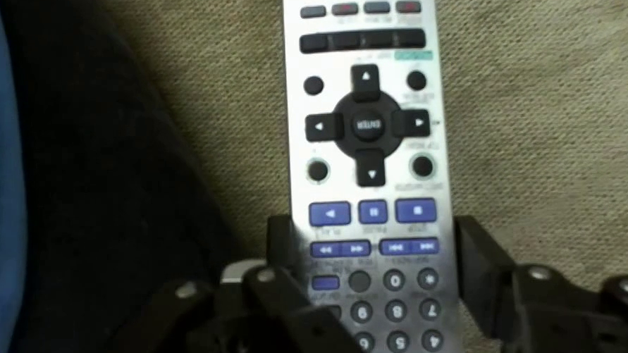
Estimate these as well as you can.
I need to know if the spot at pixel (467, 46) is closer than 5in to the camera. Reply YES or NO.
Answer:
NO.
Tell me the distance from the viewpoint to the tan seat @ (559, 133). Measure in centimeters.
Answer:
It's 29.2cm away.
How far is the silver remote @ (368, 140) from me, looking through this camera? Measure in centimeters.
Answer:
Approximately 17.0cm.
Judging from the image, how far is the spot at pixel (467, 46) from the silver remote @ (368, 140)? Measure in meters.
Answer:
Around 0.153m, point to point.
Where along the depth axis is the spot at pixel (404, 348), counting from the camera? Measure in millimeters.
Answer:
Its depth is about 163mm.
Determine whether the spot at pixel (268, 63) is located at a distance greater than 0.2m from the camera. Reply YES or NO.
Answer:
YES.
